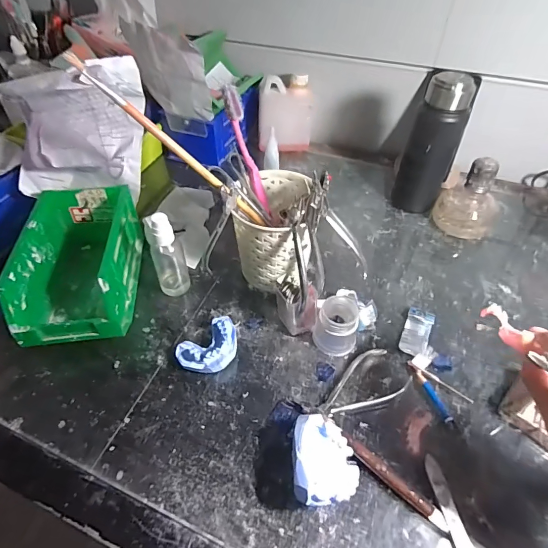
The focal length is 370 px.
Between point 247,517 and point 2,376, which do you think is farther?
point 2,376

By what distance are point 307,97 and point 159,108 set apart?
24.1 centimetres

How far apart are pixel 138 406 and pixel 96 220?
0.795 ft

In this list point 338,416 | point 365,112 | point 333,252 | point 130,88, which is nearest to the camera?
point 338,416

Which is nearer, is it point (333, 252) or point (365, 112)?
point (333, 252)

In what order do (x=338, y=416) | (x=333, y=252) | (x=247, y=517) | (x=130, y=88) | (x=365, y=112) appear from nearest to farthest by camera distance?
(x=247, y=517), (x=338, y=416), (x=130, y=88), (x=333, y=252), (x=365, y=112)

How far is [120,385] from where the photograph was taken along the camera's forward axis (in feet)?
1.193

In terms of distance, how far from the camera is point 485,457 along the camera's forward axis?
1.097ft

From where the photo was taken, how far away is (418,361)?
381 millimetres

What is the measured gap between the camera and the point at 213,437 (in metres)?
0.336

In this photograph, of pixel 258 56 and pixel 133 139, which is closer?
pixel 133 139

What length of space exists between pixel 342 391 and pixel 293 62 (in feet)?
1.783

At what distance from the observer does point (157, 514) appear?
300 mm

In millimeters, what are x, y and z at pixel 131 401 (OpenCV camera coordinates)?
(-135, 120, 355)

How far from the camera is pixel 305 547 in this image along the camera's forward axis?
28.7 cm

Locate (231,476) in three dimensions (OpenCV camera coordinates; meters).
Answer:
(-0.036, 0.167, 0.316)

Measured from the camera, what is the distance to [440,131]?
0.455 m

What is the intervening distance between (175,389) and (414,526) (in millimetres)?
227

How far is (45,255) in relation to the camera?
0.403 metres

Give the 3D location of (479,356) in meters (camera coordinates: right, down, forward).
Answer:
(0.212, 0.084, 0.394)

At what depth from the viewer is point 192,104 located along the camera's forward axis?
52.6 centimetres

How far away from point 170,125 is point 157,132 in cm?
27.0

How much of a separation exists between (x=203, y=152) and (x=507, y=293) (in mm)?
466
